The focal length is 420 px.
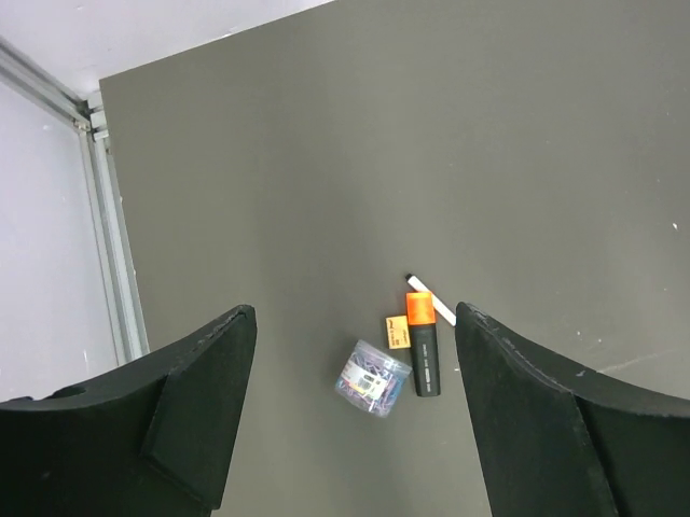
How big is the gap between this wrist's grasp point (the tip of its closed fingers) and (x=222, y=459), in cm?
6.1

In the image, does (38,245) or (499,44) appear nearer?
(38,245)

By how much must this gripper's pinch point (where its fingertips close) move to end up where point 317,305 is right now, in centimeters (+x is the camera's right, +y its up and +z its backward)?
(-3.7, -3.1, -31.0)

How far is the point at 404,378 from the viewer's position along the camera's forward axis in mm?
403

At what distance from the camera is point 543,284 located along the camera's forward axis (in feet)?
1.445

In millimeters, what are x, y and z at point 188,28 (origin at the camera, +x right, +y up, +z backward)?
(-198, 282, -509)

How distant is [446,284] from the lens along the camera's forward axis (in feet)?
1.476

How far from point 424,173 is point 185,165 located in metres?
0.284

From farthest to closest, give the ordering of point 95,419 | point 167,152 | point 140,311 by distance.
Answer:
point 167,152
point 140,311
point 95,419

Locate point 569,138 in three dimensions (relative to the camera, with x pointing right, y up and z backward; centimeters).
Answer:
(24.5, 13.5, -46.8)

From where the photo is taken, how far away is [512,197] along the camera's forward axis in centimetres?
46.1

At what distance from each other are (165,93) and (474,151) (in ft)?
1.274

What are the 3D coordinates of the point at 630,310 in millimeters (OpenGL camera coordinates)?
(287, -53, -428)

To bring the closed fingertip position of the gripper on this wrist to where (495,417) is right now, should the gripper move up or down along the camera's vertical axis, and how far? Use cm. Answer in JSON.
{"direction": "down", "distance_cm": 2.0}

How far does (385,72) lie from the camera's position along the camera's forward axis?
504 millimetres

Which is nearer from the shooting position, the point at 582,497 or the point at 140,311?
the point at 582,497

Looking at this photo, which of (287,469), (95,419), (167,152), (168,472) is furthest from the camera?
(167,152)

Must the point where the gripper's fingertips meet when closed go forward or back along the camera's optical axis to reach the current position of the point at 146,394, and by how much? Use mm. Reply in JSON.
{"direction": "back", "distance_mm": 74}

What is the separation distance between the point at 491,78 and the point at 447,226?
0.188m

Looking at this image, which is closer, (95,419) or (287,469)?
(95,419)

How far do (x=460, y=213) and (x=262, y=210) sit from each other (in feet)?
0.734

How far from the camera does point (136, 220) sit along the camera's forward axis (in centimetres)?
49.9

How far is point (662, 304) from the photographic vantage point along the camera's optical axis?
0.426 metres

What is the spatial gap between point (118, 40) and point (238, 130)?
17.7 centimetres

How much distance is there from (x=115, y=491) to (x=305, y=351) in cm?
38.7

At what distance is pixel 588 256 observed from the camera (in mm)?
441

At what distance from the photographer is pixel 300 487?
42.5 cm
